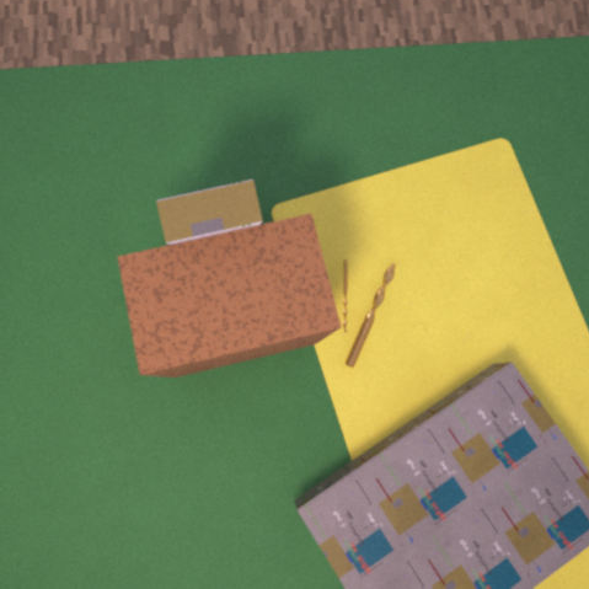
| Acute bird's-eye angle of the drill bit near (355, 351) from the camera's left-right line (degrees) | 65 |
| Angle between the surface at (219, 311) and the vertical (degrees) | 90 |
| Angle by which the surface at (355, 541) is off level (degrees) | 0 |
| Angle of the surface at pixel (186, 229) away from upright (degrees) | 77 |
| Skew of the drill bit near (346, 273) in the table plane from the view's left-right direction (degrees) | 88 |
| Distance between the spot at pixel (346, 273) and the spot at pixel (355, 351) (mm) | 64 |
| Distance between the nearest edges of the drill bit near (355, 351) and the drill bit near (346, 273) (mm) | 8 |
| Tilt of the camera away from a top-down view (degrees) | 9 |
